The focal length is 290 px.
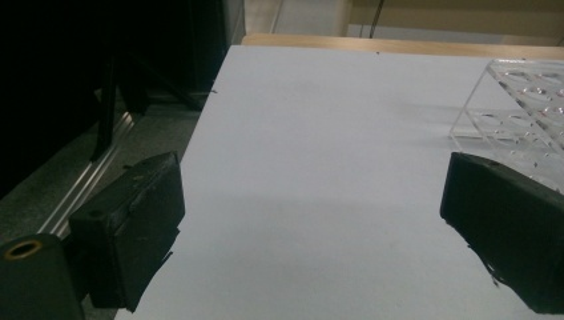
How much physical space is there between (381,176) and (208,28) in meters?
1.281

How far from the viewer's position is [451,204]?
97 mm

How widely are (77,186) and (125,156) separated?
0.204 meters

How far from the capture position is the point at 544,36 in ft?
4.546

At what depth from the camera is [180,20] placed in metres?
1.204

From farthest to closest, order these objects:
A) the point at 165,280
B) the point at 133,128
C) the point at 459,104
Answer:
the point at 133,128 → the point at 459,104 → the point at 165,280

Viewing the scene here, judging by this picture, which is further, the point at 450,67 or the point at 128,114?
the point at 128,114

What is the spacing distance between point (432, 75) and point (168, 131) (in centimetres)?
121.8

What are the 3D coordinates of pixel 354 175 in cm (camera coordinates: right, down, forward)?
(5.7, 1.2, 22.7)

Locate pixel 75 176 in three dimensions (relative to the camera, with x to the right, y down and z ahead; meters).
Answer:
(-0.803, 0.065, 1.114)

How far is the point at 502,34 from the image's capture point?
139.8 centimetres

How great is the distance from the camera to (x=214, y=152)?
0.790ft

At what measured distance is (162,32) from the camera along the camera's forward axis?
122.0cm

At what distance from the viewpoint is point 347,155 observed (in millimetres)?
244

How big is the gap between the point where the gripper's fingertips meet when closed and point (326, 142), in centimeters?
14.8

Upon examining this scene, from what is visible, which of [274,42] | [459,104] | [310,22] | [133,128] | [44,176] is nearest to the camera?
[459,104]

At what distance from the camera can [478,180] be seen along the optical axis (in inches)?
3.38

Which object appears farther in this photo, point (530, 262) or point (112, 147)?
point (112, 147)

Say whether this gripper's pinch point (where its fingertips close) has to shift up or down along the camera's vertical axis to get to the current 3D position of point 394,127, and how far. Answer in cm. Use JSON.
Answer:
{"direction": "up", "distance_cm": 3.3}

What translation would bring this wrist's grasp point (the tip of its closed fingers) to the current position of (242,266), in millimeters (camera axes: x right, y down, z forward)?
(-33, 61, 59)

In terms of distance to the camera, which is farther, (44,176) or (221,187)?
(44,176)

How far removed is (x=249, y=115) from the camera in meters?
0.280

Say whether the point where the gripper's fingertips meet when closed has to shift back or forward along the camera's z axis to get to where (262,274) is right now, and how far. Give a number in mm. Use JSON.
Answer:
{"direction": "forward", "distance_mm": 56}

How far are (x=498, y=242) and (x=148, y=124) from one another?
1.471 m

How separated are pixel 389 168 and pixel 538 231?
0.551 ft

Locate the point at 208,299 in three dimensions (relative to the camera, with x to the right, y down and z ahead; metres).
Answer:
(-0.040, 0.075, 0.155)

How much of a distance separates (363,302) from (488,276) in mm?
80
